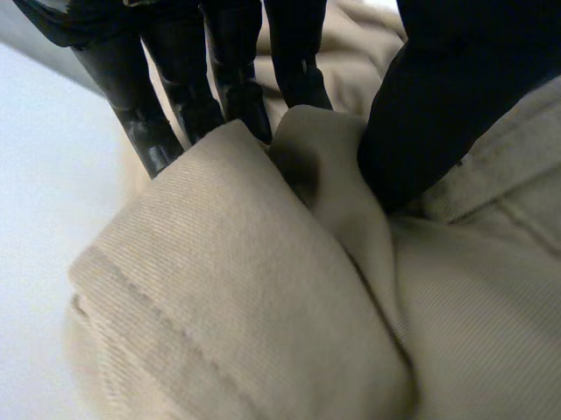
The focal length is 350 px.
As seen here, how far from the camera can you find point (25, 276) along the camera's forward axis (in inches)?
12.08

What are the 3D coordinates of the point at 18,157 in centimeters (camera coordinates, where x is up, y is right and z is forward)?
(5.7, -27.2, 35.3)

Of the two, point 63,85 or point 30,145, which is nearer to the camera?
point 30,145

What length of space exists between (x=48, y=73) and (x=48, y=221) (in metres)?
0.238

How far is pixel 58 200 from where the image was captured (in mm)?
348

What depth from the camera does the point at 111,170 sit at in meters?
0.409

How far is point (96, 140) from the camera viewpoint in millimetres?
426

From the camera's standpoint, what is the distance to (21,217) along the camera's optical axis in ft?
1.079

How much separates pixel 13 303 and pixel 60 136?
0.200m

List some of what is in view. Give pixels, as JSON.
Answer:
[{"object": "beige cloth", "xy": [255, 298]}]

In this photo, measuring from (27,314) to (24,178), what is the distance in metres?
0.138

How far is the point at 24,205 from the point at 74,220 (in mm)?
44

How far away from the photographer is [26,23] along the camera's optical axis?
43.3 cm

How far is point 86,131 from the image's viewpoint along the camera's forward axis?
42.5 centimetres

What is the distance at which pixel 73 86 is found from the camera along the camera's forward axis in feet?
1.503

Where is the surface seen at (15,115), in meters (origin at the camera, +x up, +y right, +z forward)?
(0.109, -0.297, 0.381)
